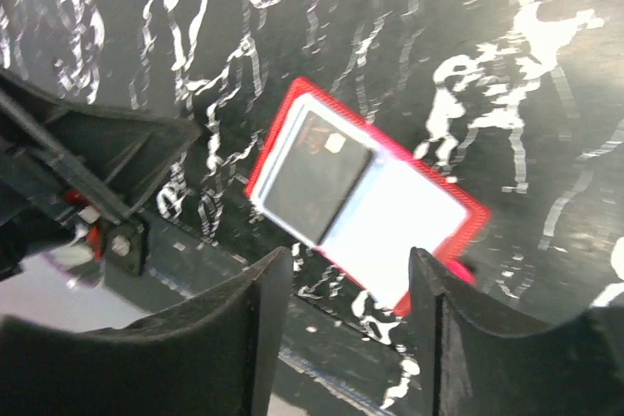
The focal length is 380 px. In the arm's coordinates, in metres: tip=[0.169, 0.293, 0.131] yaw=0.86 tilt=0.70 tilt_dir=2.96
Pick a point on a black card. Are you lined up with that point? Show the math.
Black card: pixel (328, 159)
Going straight down, the gripper lands at: (417, 196)
Offset right in the picture: about -0.061 m
Offset up in the picture: about 0.022 m
Picture right, in the arm's axes = (cos(yaw), sin(yaw)) = (cos(0.86), sin(0.86)) = (0.652, 0.758)
Picture up, in the arm's axes = (-sin(yaw), cos(yaw)) = (-0.758, 0.652)
Move = offset right * picture right + offset up * picture up = -0.061 * (0.652, 0.758) + 0.022 * (-0.758, 0.652) = (-0.056, -0.032) m
New position = tip + move = (0.169, 0.293) + (-0.056, -0.032) = (0.113, 0.261) m
Distance to move = sqrt((-0.056)^2 + (-0.032)^2) = 0.064 m
Lined up (within 0.02 m)? 0.064 >= 0.02, so no
